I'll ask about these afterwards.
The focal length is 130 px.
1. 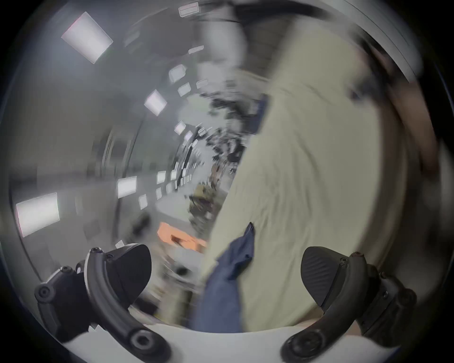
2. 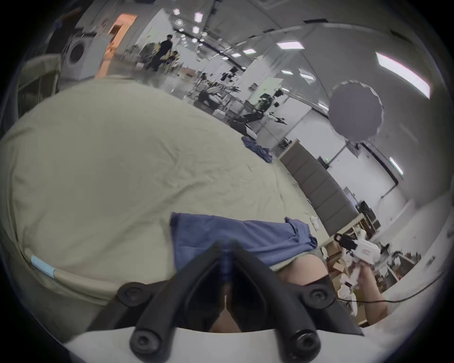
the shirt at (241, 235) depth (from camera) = 30.2 cm.
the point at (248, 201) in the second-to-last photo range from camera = 62.5 cm.
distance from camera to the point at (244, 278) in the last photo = 6.6 cm.
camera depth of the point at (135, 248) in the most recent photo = 15.3 cm.
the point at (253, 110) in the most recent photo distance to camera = 272.6 cm.
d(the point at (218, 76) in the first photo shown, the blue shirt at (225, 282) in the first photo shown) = 373.5 cm.
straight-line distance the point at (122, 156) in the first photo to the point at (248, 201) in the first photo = 410.1 cm.
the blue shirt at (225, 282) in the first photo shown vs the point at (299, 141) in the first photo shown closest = The point at (299, 141) in the first photo shown.
